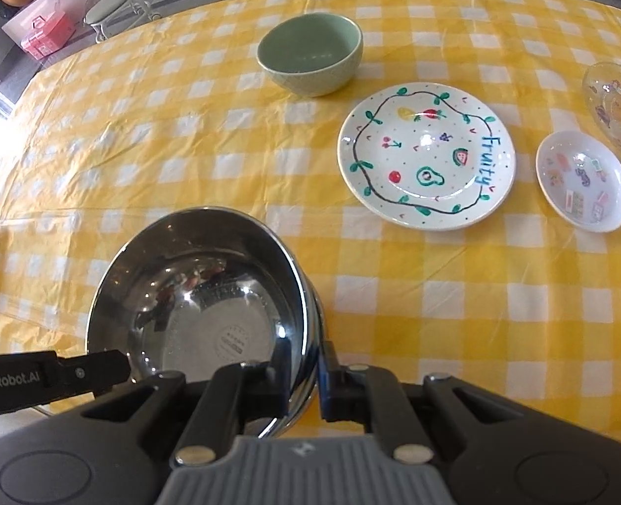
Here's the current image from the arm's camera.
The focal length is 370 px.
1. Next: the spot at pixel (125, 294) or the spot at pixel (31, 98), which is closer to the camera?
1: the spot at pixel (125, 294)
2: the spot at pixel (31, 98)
1: the spot at pixel (125, 294)
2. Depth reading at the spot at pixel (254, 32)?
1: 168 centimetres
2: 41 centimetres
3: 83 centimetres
2: 41 centimetres
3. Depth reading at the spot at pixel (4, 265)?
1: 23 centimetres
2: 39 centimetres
2: 39 centimetres
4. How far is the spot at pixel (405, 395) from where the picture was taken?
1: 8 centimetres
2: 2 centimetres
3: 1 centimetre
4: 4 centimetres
1: 8 centimetres
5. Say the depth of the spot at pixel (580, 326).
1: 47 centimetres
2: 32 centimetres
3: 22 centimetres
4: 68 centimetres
3: 22 centimetres
